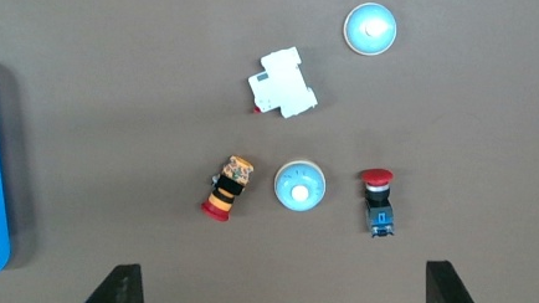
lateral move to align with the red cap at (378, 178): Right: 91mm
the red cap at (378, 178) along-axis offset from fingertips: 417mm
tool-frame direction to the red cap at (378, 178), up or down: Down
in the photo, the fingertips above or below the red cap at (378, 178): Below
